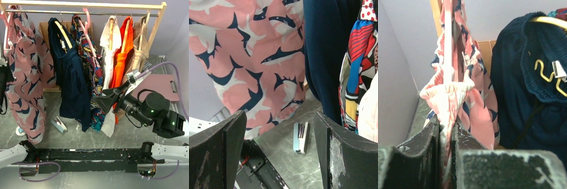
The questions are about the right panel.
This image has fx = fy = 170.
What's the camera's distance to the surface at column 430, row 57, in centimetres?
Somewhere near 75.8 centimetres.
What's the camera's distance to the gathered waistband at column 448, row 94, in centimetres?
Somewhere near 11.9 centimetres.
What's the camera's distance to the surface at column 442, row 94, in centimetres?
Somewhere near 11.8 centimetres.
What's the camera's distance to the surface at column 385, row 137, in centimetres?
Somewhere near 56.7 centimetres.
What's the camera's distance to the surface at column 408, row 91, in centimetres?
Somewhere near 76.8 centimetres.
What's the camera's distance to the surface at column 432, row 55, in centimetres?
Somewhere near 75.1 centimetres.
